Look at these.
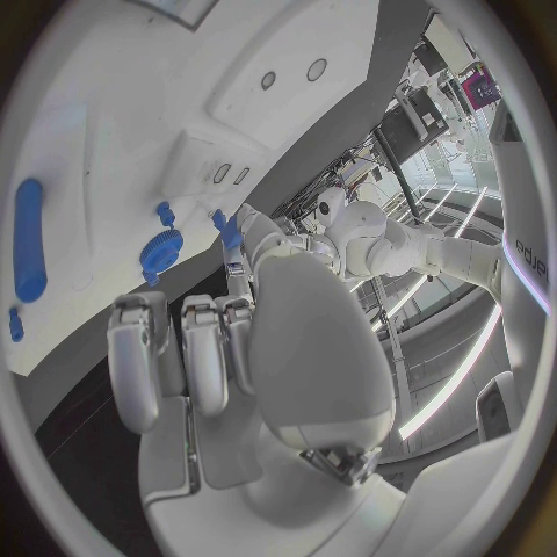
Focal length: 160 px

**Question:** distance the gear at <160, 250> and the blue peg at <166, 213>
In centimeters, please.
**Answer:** 6

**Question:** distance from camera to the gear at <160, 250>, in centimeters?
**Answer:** 16

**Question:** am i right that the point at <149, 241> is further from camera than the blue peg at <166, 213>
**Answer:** yes

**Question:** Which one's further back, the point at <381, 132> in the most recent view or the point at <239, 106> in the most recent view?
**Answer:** point at <381, 132> in the most recent view

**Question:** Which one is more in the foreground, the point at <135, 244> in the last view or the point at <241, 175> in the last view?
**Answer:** point at <135, 244> in the last view

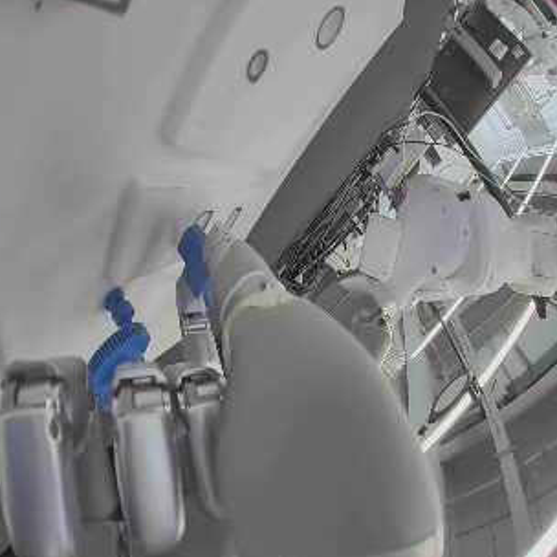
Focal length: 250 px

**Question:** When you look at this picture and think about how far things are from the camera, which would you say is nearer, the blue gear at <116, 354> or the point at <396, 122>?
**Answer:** blue gear at <116, 354>

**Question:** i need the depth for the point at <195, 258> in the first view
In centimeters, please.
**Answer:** 34

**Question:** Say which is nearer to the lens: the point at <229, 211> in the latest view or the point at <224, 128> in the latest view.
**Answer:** point at <224, 128> in the latest view

